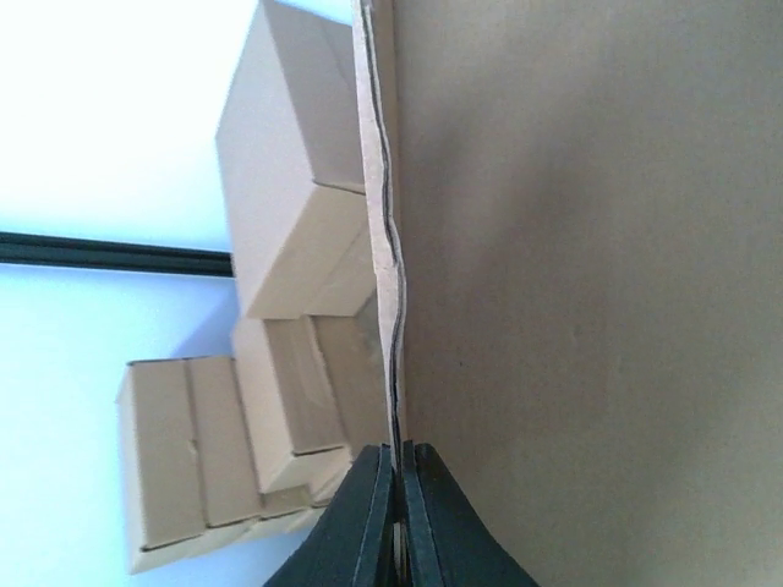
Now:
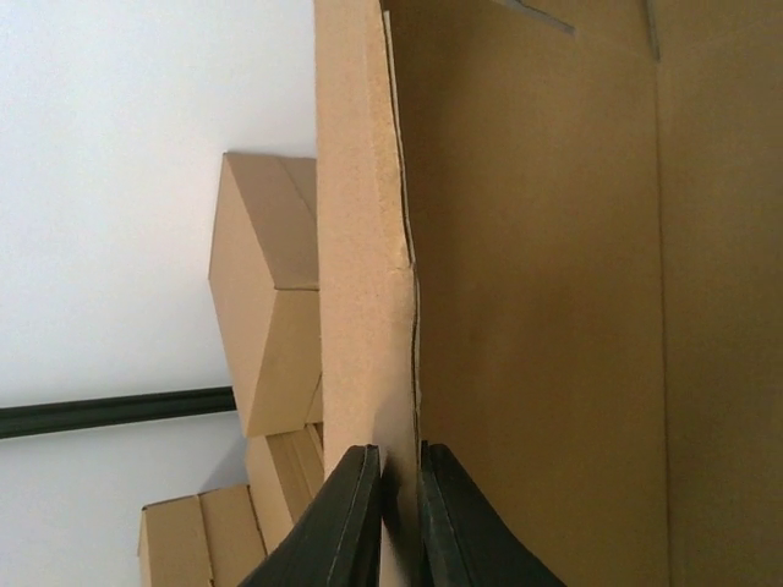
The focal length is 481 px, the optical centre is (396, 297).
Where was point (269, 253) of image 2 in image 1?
[308, 139]
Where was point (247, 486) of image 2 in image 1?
[232, 359]
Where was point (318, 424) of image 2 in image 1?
[315, 317]
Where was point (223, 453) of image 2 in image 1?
[203, 317]
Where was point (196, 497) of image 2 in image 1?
[182, 360]
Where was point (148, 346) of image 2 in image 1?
[139, 196]
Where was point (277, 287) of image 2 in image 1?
[315, 181]
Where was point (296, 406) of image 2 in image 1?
[300, 298]
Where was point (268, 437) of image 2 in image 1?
[265, 320]
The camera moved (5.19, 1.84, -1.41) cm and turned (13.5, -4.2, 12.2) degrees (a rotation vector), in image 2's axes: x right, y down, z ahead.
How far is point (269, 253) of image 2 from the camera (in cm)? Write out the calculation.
In image 1: (308, 139)
Lens distortion: small
With the camera's turn undone = (308, 139) rotated by (-13.5, 4.2, -12.2) degrees = (329, 275)
Shift in x = 329 − 269 = 60 px
Pixels from centre = 329 − 396 = -67 px
Depth = (focal length × move right − pixels from centre × move ahead) ÷ shift = (481 × 5.19 − (-67) × (-1.41)) ÷ 60 = (2496.39 − 94.47) ÷ 60 = 2401.92 ÷ 60 = 40.0 cm
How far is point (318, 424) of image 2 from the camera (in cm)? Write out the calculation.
In image 1: (315, 317)
Lens distortion: small
With the camera's turn undone = (315, 317) rotated by (-13.5, 4.2, -12.2) degrees = (367, 446)
Shift in x = 367 − 318 = 49 px
Pixels from centre = 367 − 396 = -29 px
Depth = (focal length × move right − pixels from centre × move ahead) ÷ shift = (481 × 5.19 − (-29) × (-1.41)) ÷ 49 = (2496.39 − 40.89) ÷ 49 = 2455.5 ÷ 49 = 50.1 cm
